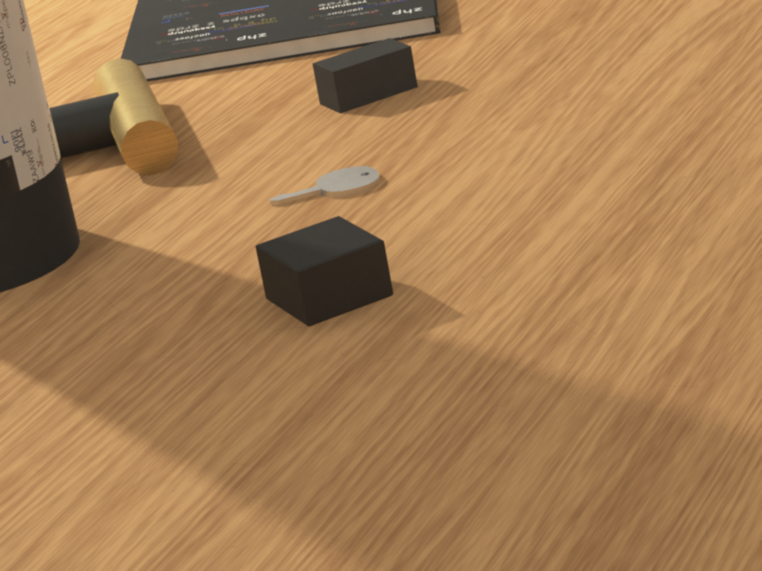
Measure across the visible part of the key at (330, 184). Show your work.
Actual size ≈ 4.5 cm
Edges: (277, 196), (378, 175)
Size in pixels = sqrt((378 - 277)^2 + (196 - 175)^2) = 103 px
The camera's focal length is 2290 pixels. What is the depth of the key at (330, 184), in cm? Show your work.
Distance = focal length * actual size / size in pixels = 2290 * 4.5 / 103 = 100.0 cm
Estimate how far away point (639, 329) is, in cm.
82.7
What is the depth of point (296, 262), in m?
0.875
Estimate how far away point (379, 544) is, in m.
0.716
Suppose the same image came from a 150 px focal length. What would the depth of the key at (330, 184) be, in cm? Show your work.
Distance = focal length * actual size / size in pixels = 150 * 4.5 / 103 = 6.6 cm
